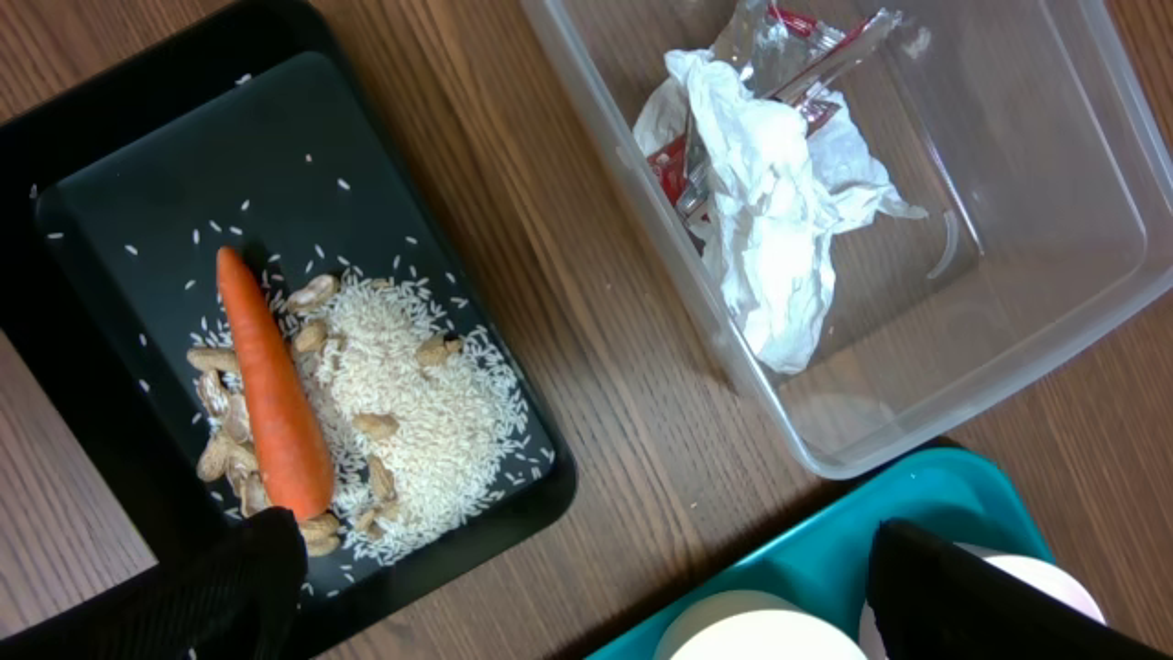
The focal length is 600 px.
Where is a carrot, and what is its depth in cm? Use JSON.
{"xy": [295, 464], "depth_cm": 27.9}
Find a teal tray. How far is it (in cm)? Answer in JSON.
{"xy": [942, 488], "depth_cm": 33.4}
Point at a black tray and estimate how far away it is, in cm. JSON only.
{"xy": [169, 143], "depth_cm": 28.9}
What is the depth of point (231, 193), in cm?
29.3
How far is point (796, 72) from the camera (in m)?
0.294
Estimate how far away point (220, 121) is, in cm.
29.0
